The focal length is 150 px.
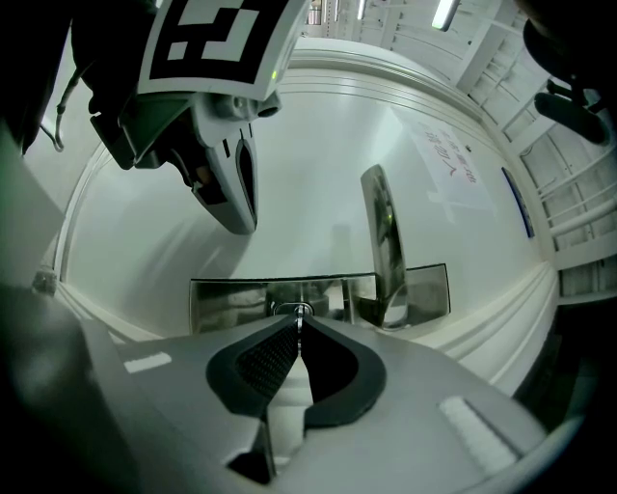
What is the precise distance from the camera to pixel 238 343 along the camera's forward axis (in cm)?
6.5

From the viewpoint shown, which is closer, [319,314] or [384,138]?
[319,314]

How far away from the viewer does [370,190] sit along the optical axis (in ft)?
0.364

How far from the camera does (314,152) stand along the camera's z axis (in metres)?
0.199

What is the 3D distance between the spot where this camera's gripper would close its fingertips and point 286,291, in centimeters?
4.0

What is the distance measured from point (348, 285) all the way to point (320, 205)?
0.324 feet

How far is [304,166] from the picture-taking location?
0.191m

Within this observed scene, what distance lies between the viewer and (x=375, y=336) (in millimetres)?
77

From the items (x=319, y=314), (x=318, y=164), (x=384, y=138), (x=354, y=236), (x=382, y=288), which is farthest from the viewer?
(x=384, y=138)

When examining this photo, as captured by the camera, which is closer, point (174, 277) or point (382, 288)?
point (382, 288)

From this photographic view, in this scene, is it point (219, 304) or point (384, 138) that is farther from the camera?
point (384, 138)

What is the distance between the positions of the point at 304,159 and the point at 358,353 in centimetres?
22.5

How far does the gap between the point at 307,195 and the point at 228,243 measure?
4.43 inches

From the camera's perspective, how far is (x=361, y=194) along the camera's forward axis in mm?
180

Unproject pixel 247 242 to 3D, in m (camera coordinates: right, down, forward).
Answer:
(-0.068, -0.002, 0.160)

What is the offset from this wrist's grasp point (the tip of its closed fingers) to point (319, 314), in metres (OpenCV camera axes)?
(0.019, 0.017, 0.031)

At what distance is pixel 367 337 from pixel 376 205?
0.094 metres

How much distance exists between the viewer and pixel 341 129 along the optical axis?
218 mm

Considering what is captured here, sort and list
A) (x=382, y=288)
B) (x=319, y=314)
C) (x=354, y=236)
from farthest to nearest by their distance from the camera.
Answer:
(x=354, y=236), (x=319, y=314), (x=382, y=288)

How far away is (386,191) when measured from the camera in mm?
99

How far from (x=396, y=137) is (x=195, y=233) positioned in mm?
380

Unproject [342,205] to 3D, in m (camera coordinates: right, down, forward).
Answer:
(0.044, -0.049, 0.175)

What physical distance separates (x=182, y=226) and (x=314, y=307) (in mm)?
200

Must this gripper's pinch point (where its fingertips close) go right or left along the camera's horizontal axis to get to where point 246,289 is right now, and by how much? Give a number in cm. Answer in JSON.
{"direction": "left", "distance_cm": 5.7}

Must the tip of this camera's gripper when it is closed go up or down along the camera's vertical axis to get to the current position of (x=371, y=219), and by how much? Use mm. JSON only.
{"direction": "up", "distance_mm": 73}

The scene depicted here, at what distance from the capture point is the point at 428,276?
0.150 metres

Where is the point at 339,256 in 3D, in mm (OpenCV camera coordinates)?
(36, 13, 158)
